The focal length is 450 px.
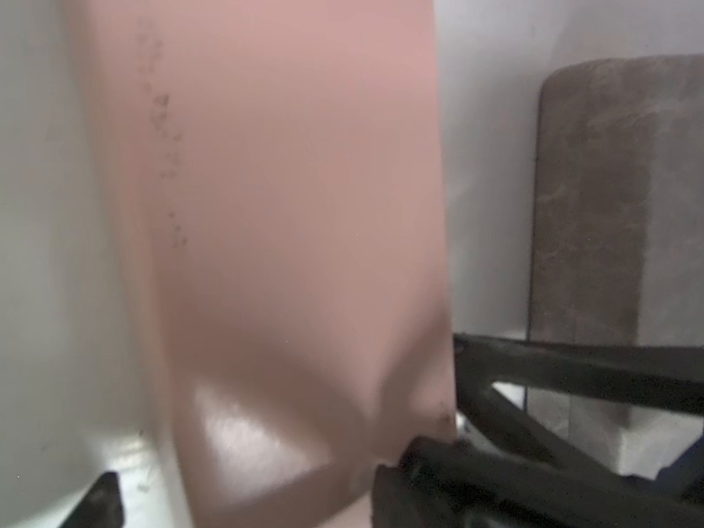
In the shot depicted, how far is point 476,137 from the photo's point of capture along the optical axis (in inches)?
6.11

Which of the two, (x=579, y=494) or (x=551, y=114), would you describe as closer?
(x=579, y=494)

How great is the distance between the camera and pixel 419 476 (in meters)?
0.105

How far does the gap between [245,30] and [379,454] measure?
0.086m

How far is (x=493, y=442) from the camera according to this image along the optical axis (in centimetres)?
13.5

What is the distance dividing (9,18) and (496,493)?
0.127 m

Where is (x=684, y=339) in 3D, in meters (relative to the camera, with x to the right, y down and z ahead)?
(0.113, 0.024, 0.188)

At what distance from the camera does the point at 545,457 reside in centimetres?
12.8

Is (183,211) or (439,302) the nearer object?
(183,211)

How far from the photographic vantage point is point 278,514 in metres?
0.092

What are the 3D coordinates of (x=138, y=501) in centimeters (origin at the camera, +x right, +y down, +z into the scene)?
(-5.1, 5.4, 10.3)

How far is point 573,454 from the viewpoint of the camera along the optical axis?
130 millimetres

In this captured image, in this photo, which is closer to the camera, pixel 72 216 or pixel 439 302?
pixel 72 216

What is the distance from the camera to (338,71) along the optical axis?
0.083 m

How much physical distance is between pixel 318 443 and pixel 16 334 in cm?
6.5

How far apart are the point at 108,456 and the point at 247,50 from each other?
0.287 feet

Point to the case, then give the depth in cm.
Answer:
(281,120), 7.6 cm

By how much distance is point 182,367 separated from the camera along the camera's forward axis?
0.075 meters
